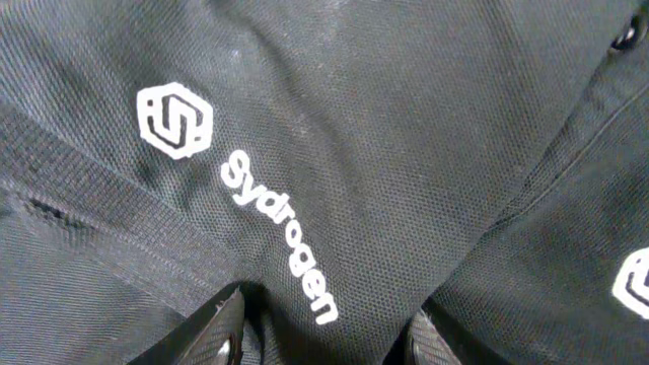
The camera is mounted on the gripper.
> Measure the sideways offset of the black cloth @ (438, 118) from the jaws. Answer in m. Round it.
Right 0.03 m.
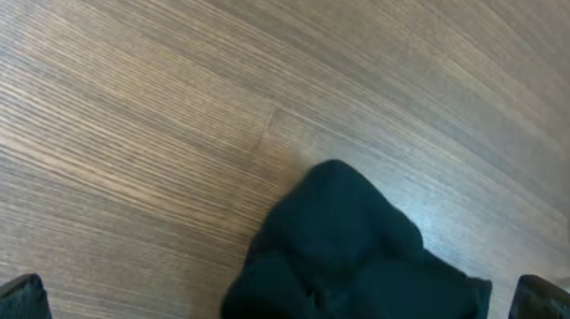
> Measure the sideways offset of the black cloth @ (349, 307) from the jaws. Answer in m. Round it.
Right 0.05 m.
